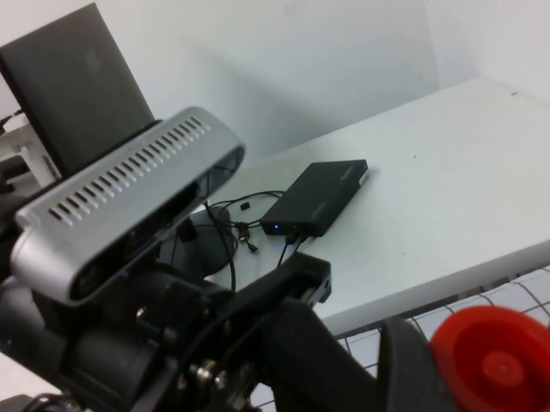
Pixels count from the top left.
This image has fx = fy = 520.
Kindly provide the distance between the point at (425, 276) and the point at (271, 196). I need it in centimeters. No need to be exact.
40
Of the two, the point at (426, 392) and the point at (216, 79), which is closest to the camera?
point at (426, 392)
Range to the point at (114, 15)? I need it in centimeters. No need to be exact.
119
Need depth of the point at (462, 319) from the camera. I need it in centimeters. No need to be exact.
12
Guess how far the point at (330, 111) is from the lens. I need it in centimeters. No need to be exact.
137
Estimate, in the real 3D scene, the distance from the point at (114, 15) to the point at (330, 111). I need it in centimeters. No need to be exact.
57
